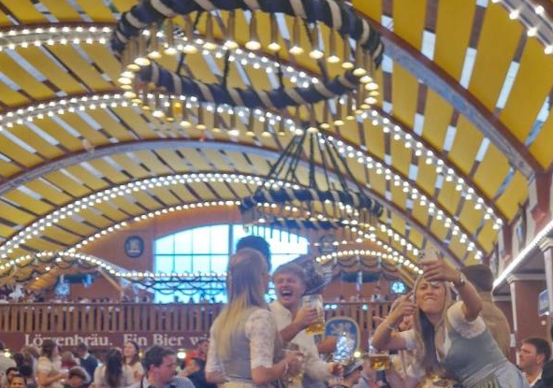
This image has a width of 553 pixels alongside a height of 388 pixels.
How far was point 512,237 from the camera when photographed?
57.1 ft

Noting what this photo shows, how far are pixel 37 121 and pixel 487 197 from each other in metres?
10.2

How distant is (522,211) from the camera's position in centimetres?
1593

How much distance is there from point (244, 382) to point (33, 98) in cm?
1834

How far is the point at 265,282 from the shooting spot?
13.4ft

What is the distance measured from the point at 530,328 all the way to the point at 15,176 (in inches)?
518

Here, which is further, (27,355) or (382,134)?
(382,134)

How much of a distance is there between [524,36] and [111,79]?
10386 millimetres

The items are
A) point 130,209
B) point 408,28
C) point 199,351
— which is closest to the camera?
point 199,351

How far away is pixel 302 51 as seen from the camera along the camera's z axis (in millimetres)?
7480

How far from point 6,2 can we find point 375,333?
14.2 m

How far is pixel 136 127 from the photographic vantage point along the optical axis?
2381 centimetres

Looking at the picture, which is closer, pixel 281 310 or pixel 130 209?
pixel 281 310

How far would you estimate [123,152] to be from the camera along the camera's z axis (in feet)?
82.5

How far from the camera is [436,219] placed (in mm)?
23096

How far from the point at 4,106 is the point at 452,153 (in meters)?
9.39

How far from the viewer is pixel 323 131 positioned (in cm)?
1067

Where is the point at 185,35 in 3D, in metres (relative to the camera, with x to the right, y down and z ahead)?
(-0.64, -1.11, 7.49)

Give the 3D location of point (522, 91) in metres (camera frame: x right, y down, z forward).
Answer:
(2.99, -1.25, 12.73)

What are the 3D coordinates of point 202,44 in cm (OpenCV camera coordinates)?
(-54, -110, 786)

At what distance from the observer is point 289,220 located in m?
15.3

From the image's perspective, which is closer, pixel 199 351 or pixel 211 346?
pixel 211 346

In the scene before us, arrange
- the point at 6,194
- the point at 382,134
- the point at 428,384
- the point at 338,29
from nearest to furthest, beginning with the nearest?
the point at 428,384 < the point at 338,29 < the point at 382,134 < the point at 6,194
